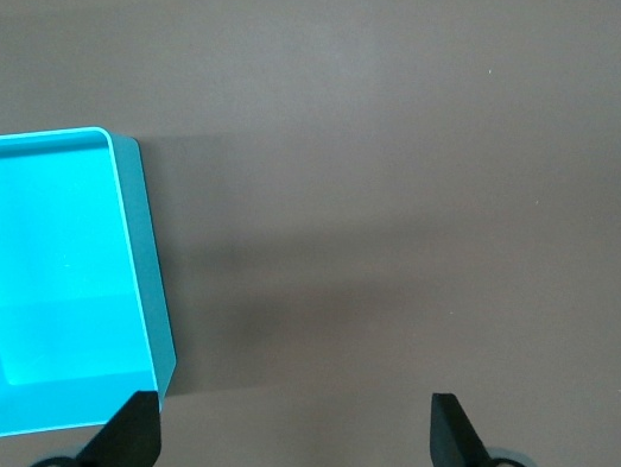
Distance from camera: which is greater, pixel [221, 437] or pixel [228, 4]? Answer in a sentence.
Answer:
Pixel [221, 437] is the more distant one.
Compute the norm of the vector from pixel [343, 112] to pixel [214, 447]. Tell me briefly.
Answer:
Just about 48.6 centimeters.
Depth of pixel [5, 33] from the viewer? Answer in a sentence.
Answer:
The depth is 52.2 centimeters.
Compute the depth of pixel [2, 233] in camera coordinates. Tell me briefly.
Answer:
Depth: 57.1 centimeters.
Quick one: pixel [214, 447] or pixel [343, 112], which is farther out from the camera? Answer in a sentence.
Answer:
I think pixel [214, 447].
How far back from the lens is pixel [379, 69]? Tell me briefly.
Answer:
Looks like 53.8 centimeters.
